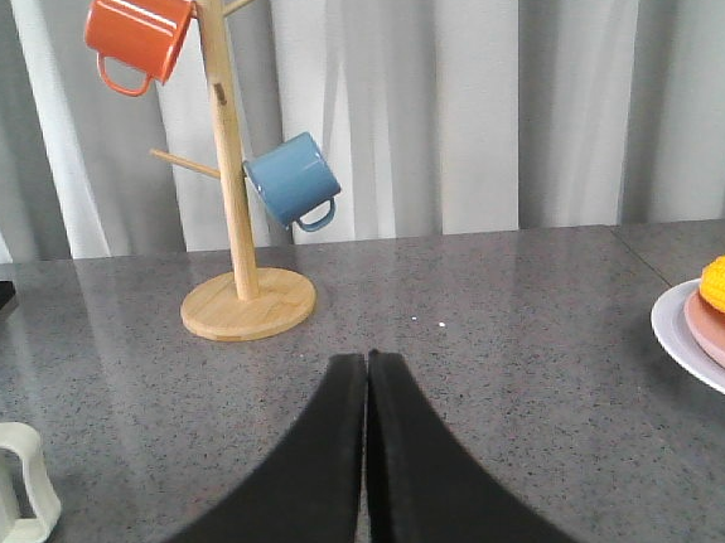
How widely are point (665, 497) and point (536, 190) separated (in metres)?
0.457

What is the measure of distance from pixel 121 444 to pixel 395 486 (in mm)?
432

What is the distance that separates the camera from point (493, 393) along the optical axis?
1.591 feet

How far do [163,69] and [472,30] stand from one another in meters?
0.342

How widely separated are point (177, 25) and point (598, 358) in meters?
0.435

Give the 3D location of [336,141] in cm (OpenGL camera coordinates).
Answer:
(-3.1, 15.0, -71.4)

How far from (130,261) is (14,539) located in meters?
0.420

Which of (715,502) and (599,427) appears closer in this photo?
(715,502)

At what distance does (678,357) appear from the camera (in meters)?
0.454

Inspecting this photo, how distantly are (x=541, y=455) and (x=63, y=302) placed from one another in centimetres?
49.6

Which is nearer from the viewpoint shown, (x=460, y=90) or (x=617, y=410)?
(x=617, y=410)

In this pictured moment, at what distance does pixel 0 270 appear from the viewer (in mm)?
736

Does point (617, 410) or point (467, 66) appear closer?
point (617, 410)

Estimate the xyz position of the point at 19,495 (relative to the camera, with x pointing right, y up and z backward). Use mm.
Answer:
(-222, -145, -411)

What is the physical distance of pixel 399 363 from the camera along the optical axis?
0.354ft

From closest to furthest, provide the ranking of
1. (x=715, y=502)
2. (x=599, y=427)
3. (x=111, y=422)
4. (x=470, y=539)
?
1. (x=470, y=539)
2. (x=715, y=502)
3. (x=599, y=427)
4. (x=111, y=422)

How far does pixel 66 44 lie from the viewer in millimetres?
651

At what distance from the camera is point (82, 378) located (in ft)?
1.736

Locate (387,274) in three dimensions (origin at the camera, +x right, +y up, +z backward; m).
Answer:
(0.028, -0.003, -0.680)

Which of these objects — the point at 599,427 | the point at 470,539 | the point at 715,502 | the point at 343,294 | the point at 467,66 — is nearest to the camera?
the point at 470,539

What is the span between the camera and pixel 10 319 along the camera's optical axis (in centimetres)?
62.7

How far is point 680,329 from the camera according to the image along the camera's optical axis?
492 millimetres

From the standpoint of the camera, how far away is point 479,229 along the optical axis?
77.9cm
